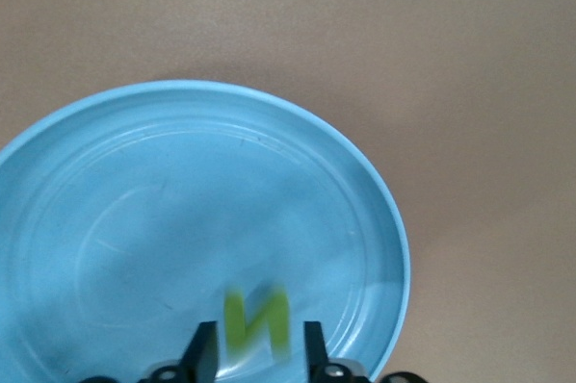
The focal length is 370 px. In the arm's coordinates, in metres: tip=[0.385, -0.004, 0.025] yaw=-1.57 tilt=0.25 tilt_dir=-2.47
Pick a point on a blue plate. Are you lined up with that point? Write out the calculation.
Blue plate: at (157, 195)
Where the gripper would land: (254, 308)
Offset right in the image ~ -0.040 m
Offset up in the image ~ 0.061 m
Image right, in the arm's axes = (cos(yaw), sin(yaw)) = (cos(-1.57), sin(-1.57)) = (0.001, -1.000)
Image up, in the arm's axes = (-sin(yaw), cos(yaw)) = (1.000, 0.001)
Move = offset right * image right + offset up * image up = -0.040 * (0.001, -1.000) + 0.061 * (1.000, 0.001) = (0.061, 0.040) m
Goal = tip + move = (0.385, -0.004) + (0.061, 0.040) = (0.446, 0.036) m
Length of the move = sqrt(0.061**2 + 0.040**2) = 0.073 m
Lined up (within 0.02 m)? 0.073 >= 0.02, so no
